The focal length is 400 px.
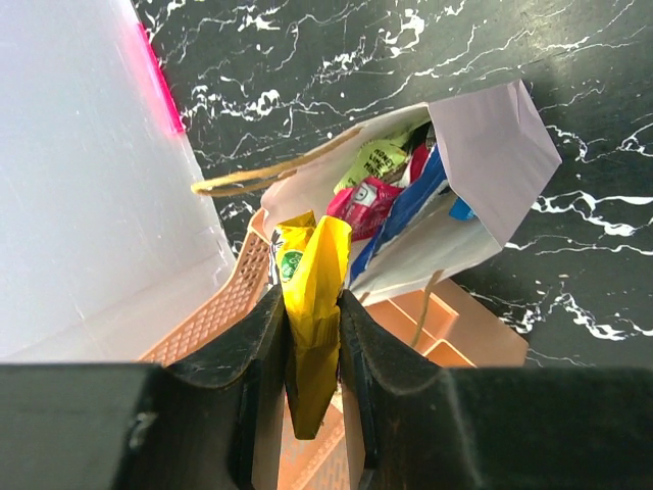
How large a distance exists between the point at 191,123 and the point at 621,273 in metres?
0.560

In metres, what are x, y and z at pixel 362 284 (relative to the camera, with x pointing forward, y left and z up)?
(0.283, -0.031, -0.026)

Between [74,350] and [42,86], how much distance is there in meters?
0.335

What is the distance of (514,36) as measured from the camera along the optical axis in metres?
0.326

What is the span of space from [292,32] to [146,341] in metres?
0.456

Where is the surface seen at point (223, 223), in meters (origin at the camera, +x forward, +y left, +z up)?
(0.647, 0.153, 0.040)

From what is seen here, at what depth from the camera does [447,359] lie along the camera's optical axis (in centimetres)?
41.8

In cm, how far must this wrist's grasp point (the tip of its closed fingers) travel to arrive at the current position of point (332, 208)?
11.9

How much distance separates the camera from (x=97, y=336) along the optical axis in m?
0.528

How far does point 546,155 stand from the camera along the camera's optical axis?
0.324 m

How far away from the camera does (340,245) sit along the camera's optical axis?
13.4 centimetres

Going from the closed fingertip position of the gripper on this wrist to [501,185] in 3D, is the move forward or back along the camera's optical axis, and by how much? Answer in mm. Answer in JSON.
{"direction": "forward", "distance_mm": 78}

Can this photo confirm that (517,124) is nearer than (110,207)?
Yes

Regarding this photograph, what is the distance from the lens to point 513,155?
265 mm

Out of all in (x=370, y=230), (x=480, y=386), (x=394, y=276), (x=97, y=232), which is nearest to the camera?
(x=480, y=386)

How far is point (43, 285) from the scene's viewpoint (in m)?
0.485

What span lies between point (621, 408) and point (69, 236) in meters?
0.589

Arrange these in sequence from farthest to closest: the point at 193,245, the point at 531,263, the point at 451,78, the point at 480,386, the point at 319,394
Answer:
the point at 193,245
the point at 531,263
the point at 451,78
the point at 319,394
the point at 480,386

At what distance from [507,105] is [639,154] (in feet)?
0.391

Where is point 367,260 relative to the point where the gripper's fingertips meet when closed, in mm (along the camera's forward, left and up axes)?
(122, -35, 10)

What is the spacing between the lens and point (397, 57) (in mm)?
386

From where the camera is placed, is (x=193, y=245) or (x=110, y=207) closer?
(x=110, y=207)

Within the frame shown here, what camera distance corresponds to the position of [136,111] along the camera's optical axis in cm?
57.8

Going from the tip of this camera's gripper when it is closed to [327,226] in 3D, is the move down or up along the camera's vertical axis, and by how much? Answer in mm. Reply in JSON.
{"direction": "up", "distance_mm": 26}

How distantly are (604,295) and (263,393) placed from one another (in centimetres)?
39.4

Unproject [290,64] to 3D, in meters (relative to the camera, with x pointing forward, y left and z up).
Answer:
(0.458, 0.033, 0.210)

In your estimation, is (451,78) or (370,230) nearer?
(370,230)
